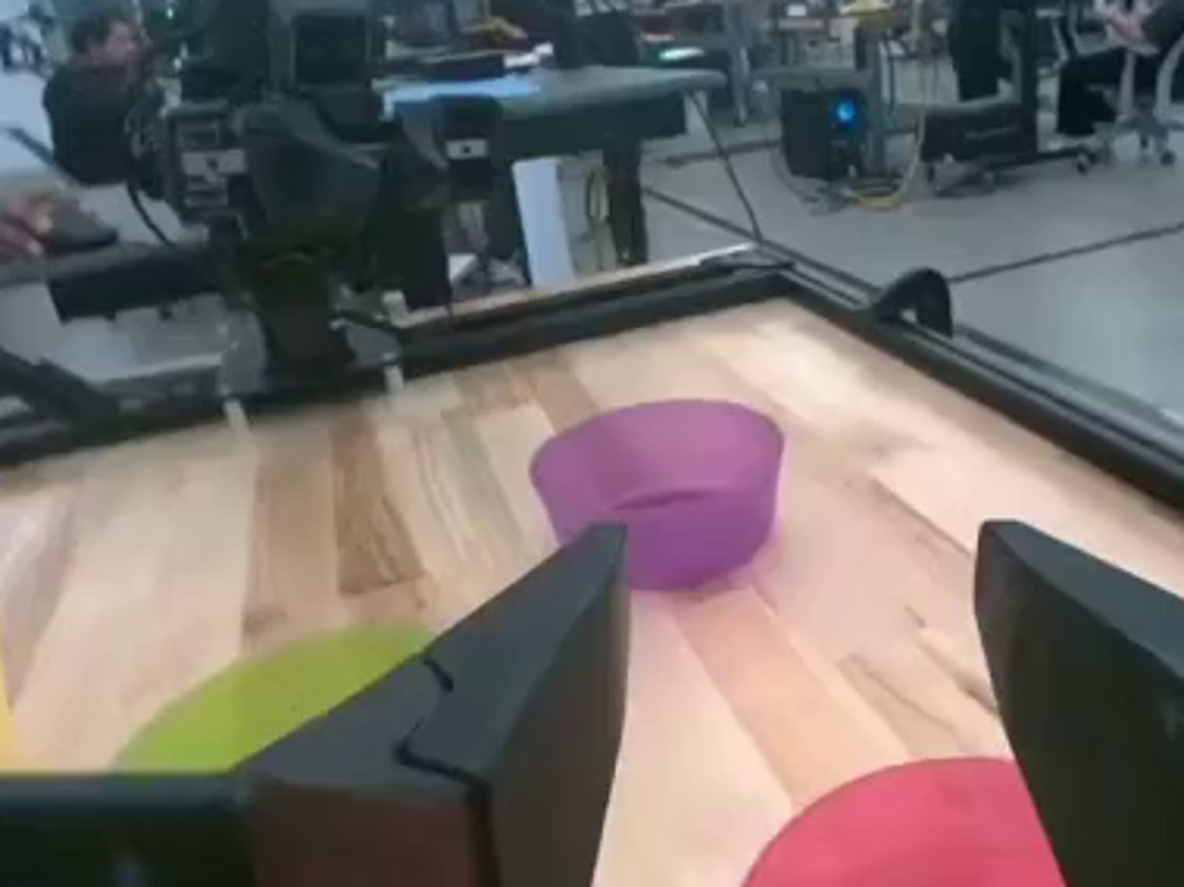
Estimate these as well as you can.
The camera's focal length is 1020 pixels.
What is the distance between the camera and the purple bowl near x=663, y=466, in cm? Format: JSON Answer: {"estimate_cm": 52.5}
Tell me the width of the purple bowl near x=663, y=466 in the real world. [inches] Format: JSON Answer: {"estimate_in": 4.5}
